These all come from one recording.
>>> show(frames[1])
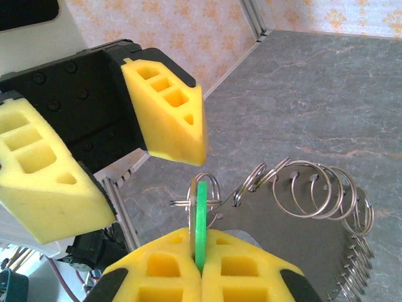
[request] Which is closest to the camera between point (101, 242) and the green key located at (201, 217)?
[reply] the green key located at (201, 217)
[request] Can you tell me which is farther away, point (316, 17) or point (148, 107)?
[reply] point (316, 17)
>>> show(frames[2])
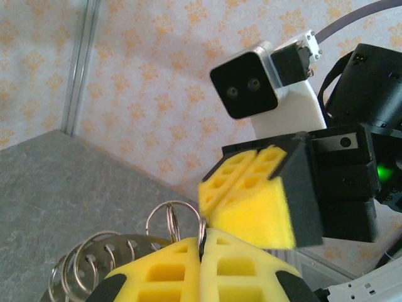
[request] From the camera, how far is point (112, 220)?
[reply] 56.6 centimetres
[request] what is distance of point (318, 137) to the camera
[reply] 15.7 centimetres
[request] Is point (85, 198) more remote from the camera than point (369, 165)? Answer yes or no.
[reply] yes
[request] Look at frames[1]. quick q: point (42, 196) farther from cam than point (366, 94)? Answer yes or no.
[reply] no
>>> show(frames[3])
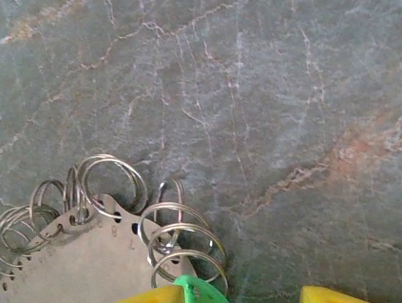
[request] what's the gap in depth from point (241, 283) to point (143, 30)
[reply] 2.6 centimetres
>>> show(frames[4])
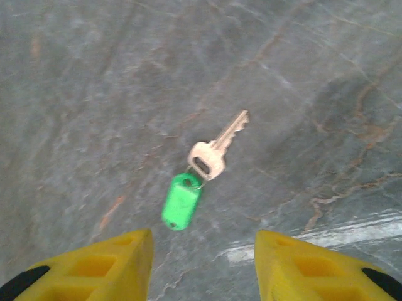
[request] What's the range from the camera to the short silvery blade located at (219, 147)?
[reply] 15.9 centimetres
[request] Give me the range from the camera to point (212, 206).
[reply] 17.0 centimetres
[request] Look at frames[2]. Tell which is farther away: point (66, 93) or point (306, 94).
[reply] point (66, 93)
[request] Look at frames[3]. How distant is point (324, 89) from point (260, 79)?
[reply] 1.9 centimetres
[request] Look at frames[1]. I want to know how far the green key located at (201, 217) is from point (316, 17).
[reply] 74.0 centimetres
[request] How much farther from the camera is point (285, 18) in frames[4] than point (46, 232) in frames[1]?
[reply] 3.9 centimetres
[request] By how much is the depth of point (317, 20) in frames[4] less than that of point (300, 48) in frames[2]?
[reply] 2.9 centimetres
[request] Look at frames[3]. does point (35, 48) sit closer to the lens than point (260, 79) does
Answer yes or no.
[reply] no
